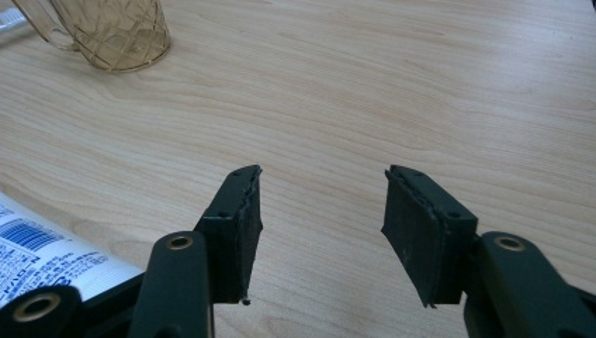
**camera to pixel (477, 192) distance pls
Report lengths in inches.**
6.9 in

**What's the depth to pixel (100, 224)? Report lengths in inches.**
6.4 in

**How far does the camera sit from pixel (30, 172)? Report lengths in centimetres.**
18.5 cm

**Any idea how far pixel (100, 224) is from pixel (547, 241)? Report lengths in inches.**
9.2 in

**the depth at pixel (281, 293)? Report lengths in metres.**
0.141 m

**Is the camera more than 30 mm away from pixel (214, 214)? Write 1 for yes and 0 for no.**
1

